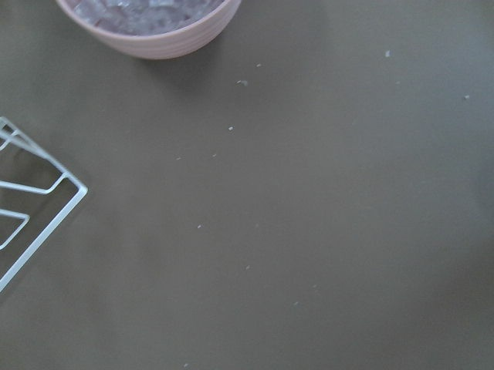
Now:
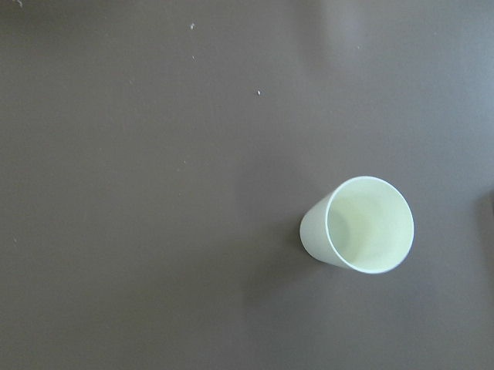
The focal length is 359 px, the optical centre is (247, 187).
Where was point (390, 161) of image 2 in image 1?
out of view
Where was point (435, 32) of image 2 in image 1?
out of view
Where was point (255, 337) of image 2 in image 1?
out of view
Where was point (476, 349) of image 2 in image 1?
out of view
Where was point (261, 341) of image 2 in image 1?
out of view
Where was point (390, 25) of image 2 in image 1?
out of view
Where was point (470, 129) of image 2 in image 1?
out of view
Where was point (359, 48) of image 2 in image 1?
out of view
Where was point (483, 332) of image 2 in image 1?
out of view
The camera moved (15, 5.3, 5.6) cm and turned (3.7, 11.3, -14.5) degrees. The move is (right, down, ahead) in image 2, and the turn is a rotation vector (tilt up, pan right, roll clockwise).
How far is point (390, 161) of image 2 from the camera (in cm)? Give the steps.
Same point in image 1: out of view, so can't triangulate
Depth ≈ 40.6 cm
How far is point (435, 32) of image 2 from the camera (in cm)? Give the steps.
Same point in image 1: out of view, so can't triangulate
Depth ≈ 46.9 cm
